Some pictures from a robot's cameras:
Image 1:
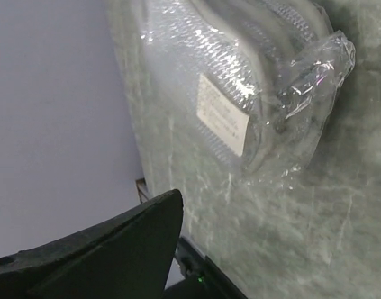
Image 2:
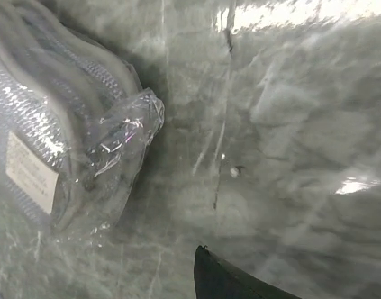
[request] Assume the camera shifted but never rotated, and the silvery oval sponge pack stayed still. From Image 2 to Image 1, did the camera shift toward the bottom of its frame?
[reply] yes
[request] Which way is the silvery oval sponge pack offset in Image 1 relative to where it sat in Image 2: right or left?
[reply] right
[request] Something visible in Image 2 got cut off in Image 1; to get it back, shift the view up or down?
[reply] up
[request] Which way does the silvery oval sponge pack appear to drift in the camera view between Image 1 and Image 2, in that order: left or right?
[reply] left
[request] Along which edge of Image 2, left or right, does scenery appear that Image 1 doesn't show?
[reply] right
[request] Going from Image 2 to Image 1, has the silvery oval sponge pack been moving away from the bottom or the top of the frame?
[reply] the bottom
